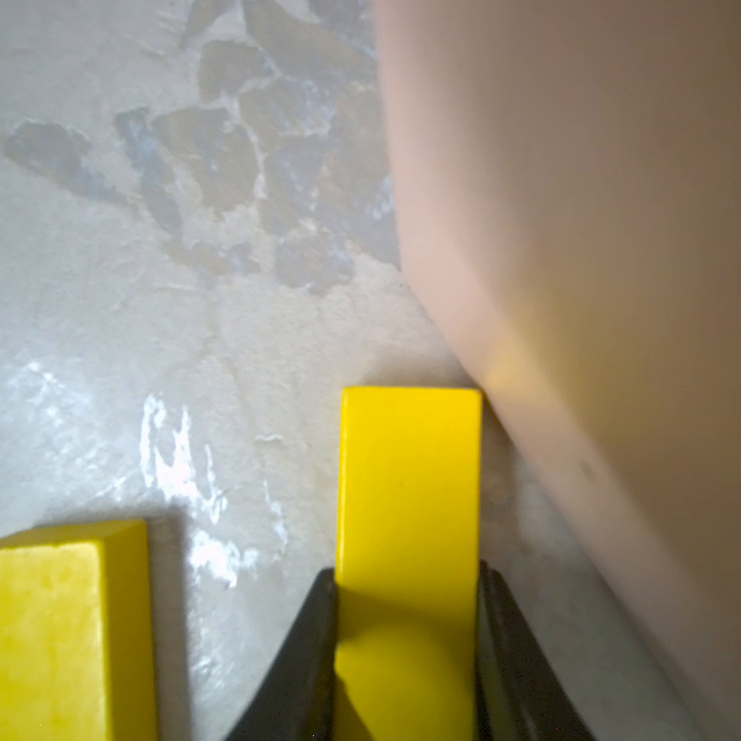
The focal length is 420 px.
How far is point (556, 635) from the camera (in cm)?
9.9
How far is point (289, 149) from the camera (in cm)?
10.6
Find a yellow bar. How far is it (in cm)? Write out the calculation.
Pixel: (408, 538)
Edge pixels: (336, 563), (477, 566)
Apparent span = √((477 - 336)² + (566 - 563)²) = 141 px
True span ≈ 2.7 cm
Distance from the camera = focal length × true span / apparent span = 420 × 2.7 / 141 = 8.0 cm
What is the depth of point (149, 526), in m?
0.101
